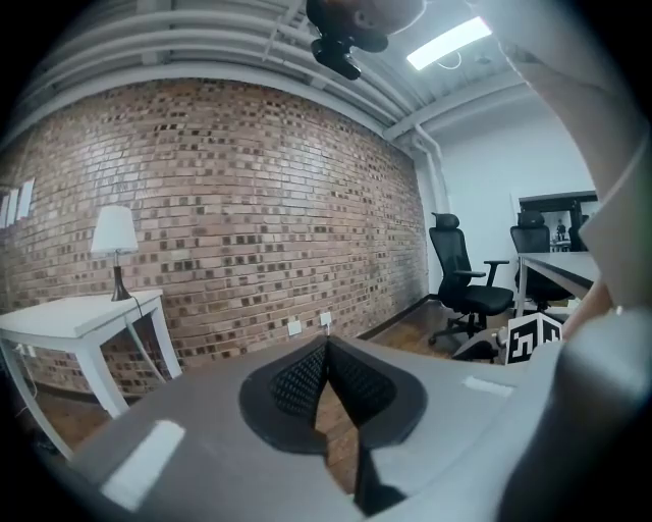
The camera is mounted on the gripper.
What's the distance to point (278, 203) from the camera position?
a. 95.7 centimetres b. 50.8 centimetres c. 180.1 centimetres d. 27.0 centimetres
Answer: a. 95.7 centimetres
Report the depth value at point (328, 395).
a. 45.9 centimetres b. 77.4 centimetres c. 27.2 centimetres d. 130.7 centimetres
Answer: b. 77.4 centimetres
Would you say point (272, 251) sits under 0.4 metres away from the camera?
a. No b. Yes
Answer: a. No
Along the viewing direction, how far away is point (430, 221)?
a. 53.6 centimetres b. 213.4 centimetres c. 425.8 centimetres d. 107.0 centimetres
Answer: b. 213.4 centimetres
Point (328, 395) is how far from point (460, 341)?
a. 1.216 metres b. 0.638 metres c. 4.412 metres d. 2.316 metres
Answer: a. 1.216 metres
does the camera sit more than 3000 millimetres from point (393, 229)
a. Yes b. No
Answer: b. No
